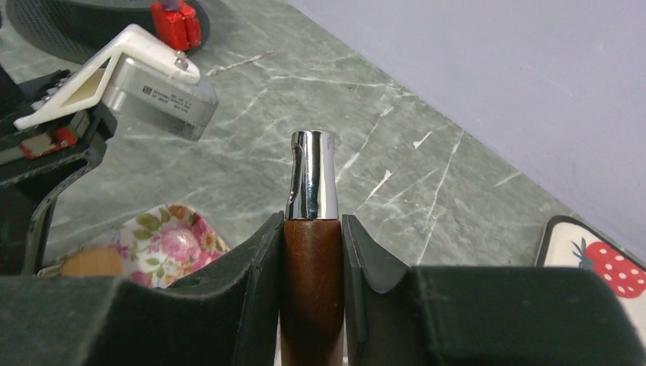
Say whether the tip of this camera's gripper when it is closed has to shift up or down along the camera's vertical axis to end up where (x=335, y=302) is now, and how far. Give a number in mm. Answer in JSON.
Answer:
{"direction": "down", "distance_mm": 25}

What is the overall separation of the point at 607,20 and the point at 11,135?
0.462 meters

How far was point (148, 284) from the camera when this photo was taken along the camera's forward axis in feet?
0.741

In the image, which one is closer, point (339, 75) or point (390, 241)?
point (390, 241)

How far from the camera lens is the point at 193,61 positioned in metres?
0.374

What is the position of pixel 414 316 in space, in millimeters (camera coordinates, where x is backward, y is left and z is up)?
(-37, -10, -15)

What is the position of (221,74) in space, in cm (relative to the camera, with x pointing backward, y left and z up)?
(-37.6, 12.3, 12.2)

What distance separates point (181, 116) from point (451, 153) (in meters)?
0.348

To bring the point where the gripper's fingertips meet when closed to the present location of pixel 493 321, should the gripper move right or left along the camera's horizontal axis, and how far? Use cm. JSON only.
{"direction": "right", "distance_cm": 2.1}

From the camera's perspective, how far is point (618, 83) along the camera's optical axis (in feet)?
1.115

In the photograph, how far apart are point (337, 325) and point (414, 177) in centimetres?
27.3

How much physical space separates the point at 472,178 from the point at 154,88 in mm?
363

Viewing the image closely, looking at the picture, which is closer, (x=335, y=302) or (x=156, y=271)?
(x=335, y=302)

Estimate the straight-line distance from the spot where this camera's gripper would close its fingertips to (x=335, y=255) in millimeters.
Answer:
29

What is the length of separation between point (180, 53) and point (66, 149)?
0.212 ft

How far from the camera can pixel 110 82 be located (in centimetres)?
13.0

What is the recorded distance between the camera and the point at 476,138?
0.453 metres

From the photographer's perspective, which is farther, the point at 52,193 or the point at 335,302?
the point at 52,193

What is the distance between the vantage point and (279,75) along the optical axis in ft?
1.334

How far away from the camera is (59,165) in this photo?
143 millimetres

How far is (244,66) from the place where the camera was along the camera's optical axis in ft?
1.299

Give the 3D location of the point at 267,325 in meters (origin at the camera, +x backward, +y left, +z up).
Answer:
(-0.095, 0.018, -0.042)

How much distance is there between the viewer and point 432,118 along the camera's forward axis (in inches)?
17.71

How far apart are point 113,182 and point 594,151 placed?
502 mm

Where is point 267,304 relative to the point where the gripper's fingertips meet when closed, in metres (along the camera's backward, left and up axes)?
(0.052, 0.012, -0.018)

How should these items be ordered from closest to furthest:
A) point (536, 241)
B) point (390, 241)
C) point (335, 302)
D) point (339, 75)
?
point (335, 302)
point (390, 241)
point (536, 241)
point (339, 75)

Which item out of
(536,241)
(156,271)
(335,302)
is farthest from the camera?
(536,241)
